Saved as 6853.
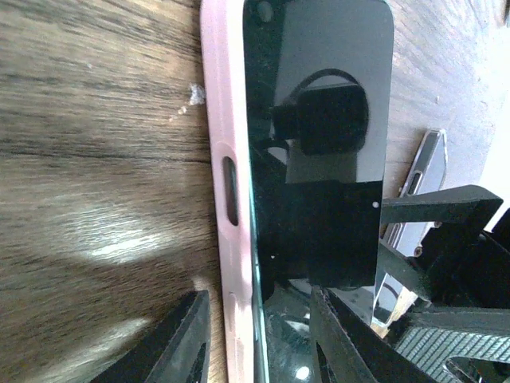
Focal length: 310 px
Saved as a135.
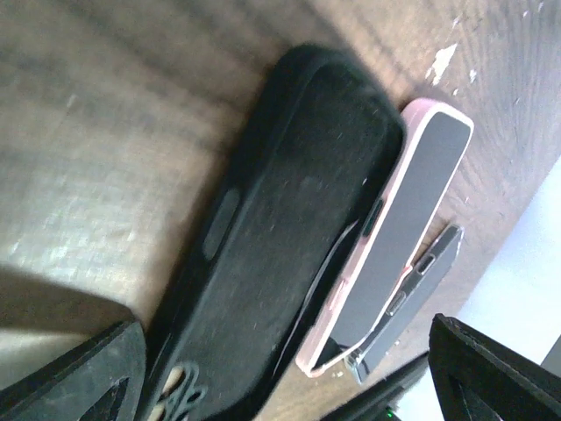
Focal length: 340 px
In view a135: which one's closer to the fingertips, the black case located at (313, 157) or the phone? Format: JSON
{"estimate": "black case"}
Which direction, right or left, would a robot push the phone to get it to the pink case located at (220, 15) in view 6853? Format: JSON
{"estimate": "left"}
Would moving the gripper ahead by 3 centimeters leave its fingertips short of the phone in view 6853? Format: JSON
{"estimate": false}
